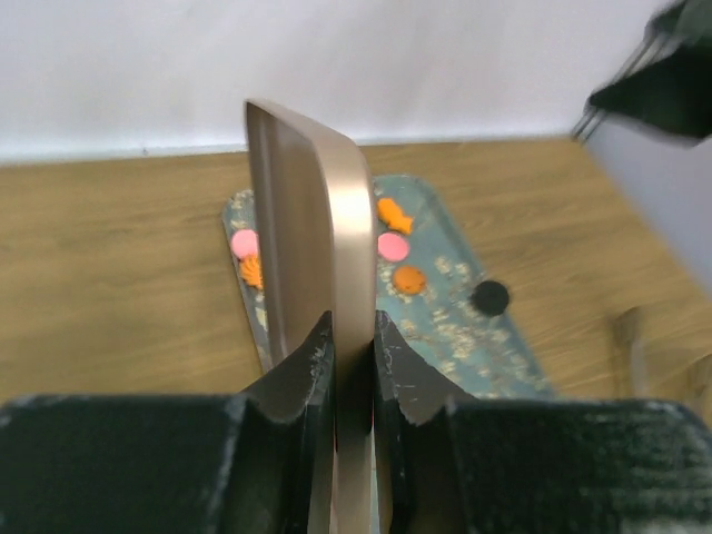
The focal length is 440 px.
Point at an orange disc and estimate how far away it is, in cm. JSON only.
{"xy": [408, 278], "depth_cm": 54.5}
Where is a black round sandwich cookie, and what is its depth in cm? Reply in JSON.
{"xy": [491, 295], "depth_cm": 54.7}
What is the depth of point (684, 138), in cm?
30.0
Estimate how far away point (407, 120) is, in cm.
71.8
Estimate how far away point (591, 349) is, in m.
0.571
